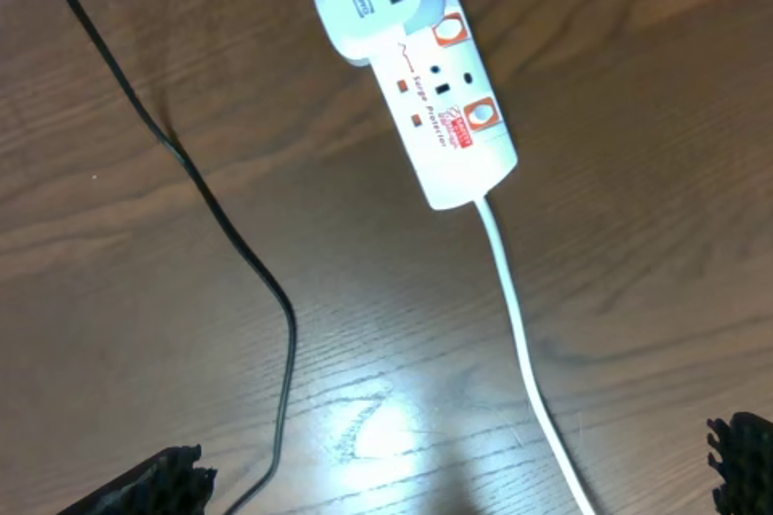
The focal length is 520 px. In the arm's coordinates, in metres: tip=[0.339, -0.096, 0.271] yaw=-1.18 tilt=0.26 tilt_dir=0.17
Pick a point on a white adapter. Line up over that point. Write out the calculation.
White adapter: pixel (403, 34)
Going straight down, the gripper lands at: (419, 261)
Error right in the image: about -0.010 m
Error up in the image: about 0.136 m
Image right, in the arm's axes = (cos(yaw), sin(yaw)) = (cos(-1.18), sin(-1.18)) = (0.381, -0.925)
Image up, in the arm's axes = (-sin(yaw), cos(yaw)) = (0.925, 0.381)
Move = error right * image right + error up * image up = -0.010 * (0.381, -0.925) + 0.136 * (0.925, 0.381) = (0.122, 0.061) m
Goal = tip + move = (0.339, -0.096) + (0.122, 0.061) = (0.461, -0.035) m
Distance to move = sqrt(0.122^2 + 0.061^2) = 0.136 m
Lined up before the move (within 0.02 m)? 0.136 >= 0.02, so no
